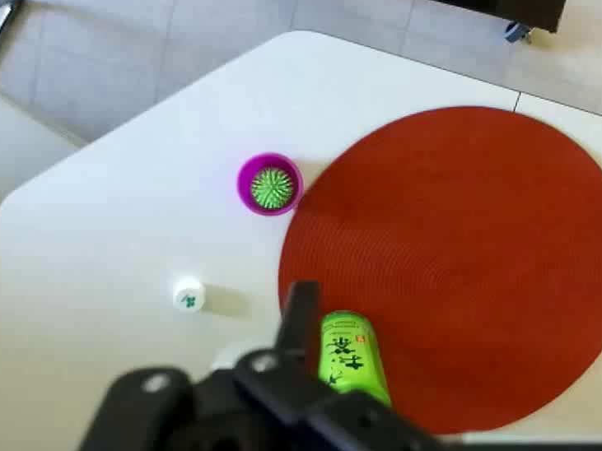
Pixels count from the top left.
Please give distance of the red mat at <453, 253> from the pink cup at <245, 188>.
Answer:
About 216 mm, straight-line.
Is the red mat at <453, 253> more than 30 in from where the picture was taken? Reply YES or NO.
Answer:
NO
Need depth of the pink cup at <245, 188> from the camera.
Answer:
561 mm from the camera.
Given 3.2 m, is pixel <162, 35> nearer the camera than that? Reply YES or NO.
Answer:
YES
